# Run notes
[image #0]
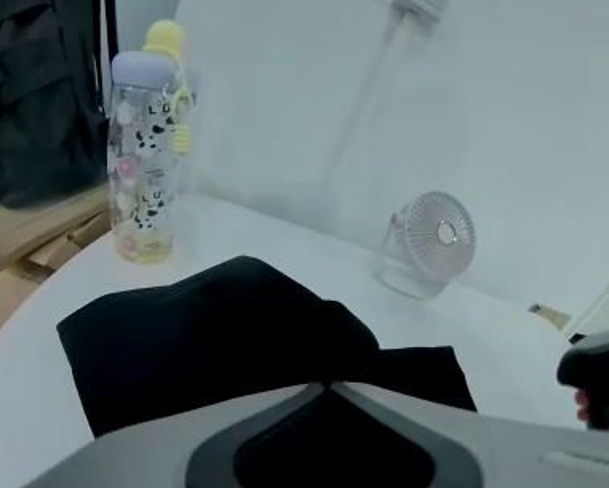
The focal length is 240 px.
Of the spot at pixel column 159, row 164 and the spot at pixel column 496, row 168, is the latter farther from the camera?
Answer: Yes.
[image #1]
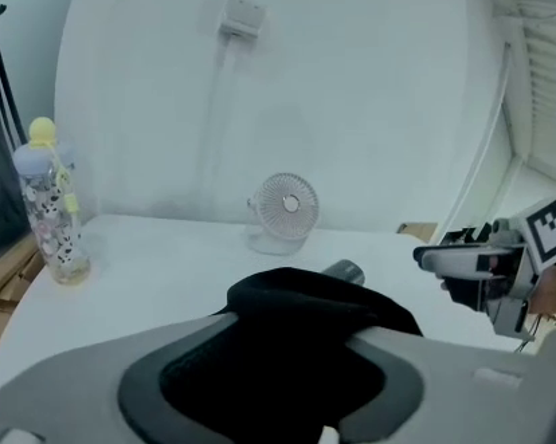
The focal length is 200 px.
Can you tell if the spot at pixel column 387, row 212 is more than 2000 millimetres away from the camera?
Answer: No.
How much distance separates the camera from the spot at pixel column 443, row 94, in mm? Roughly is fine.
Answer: 708
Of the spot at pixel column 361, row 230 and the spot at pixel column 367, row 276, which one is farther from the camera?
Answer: spot at pixel column 361, row 230
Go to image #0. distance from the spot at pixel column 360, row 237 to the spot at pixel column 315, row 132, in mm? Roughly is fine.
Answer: 254
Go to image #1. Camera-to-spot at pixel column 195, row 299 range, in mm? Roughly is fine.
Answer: 307
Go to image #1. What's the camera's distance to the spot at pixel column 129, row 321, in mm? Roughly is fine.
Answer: 235
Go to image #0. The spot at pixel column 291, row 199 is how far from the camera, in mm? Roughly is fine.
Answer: 506
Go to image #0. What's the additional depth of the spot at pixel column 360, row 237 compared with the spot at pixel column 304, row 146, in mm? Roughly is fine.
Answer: 102
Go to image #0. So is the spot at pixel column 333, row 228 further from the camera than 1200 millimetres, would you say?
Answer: No.
